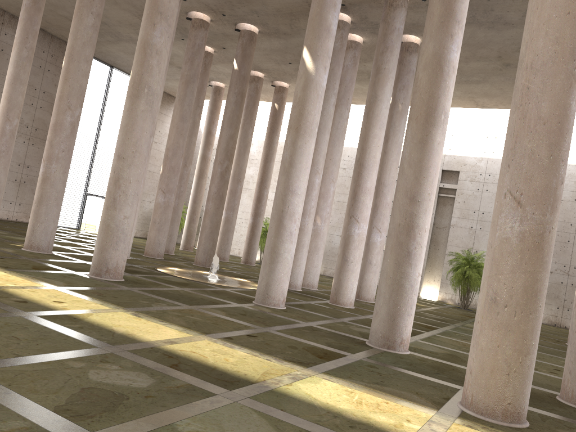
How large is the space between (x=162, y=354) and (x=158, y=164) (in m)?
30.9

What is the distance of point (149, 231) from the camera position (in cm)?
2086

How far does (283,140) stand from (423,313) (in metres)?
18.3

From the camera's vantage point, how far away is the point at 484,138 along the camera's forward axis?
27.6m

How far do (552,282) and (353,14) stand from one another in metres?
16.7

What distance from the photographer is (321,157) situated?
61.2 feet

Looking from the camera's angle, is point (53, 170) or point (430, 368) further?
point (53, 170)

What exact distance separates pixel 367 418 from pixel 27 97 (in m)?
27.5

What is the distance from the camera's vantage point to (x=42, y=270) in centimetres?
1162

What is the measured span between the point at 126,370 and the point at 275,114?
78.6 ft

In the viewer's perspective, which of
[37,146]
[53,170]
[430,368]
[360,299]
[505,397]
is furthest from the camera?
[37,146]

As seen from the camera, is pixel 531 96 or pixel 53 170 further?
pixel 53 170

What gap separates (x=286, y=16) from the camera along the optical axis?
19906mm

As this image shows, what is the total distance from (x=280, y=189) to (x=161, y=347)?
6.76m

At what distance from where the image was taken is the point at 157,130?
1390 inches

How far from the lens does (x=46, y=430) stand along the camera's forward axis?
375cm

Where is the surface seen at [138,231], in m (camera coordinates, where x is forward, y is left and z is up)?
(35.09, 10.54, -1.09)

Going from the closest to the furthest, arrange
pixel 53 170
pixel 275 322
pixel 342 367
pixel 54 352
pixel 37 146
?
pixel 54 352
pixel 342 367
pixel 275 322
pixel 53 170
pixel 37 146

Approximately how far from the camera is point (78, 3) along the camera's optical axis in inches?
601

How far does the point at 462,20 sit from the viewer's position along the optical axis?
1007 cm

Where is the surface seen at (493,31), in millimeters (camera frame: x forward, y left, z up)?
(17931, -7390, 6642)

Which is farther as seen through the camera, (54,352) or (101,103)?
(101,103)

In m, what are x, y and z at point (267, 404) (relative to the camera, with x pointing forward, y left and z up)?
(5.26, 0.22, -1.99)
